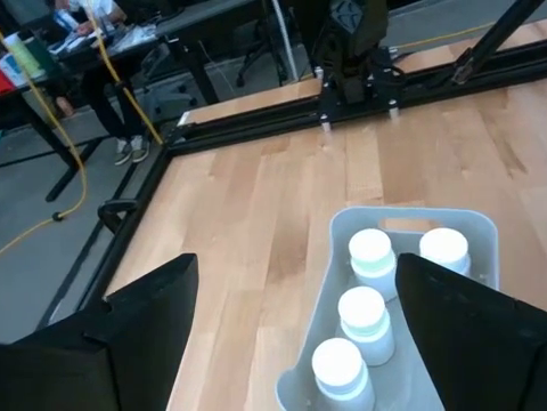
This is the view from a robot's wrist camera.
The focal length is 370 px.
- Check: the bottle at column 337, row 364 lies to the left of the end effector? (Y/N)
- N
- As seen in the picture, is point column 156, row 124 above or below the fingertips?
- Above
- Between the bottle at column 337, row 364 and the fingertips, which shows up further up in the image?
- The fingertips
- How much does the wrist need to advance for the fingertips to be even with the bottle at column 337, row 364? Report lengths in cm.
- About 11.5 cm
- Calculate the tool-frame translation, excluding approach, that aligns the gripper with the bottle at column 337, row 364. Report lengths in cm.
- 4.2 cm to the right and 14.0 cm down
